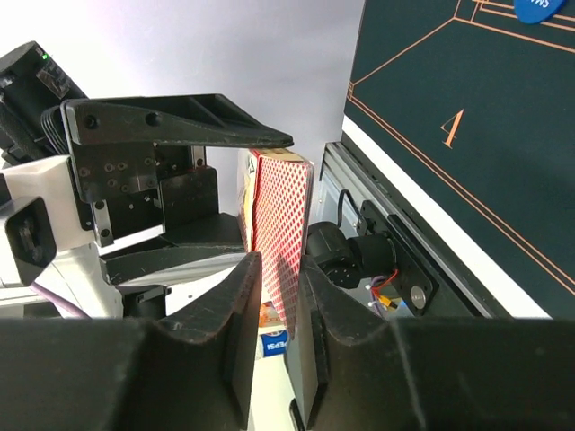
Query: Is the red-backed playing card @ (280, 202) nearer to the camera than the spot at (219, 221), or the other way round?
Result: the red-backed playing card @ (280, 202)
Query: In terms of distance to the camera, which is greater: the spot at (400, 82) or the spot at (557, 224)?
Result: the spot at (400, 82)
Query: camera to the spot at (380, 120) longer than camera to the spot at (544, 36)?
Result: yes
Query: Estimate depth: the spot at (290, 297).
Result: 0.160 meters
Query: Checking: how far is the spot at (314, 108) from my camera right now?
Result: 0.674 meters
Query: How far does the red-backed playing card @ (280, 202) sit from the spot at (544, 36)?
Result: 0.279 meters
